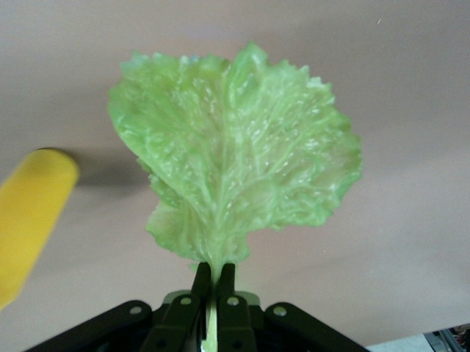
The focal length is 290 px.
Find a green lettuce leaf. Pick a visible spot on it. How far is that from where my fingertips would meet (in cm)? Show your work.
Where the fingertips would meet: at (218, 280), depth: about 16.4 cm
Green lettuce leaf: at (244, 143), depth: about 11.8 cm
Ahead = object depth - fingertip depth = 11.8 - 16.4 = -4.6 cm
Right of the fingertips: about 1.4 cm
Down from the fingertips: about -7.4 cm
Total distance = sqrt(ahead^2 + right^2 + down^2) = sqrt((-4.6)^2 + 1.4^2 + (-7.4)^2) = 8.8 cm
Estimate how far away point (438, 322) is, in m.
0.648
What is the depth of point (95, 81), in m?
0.241
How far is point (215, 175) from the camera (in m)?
0.118
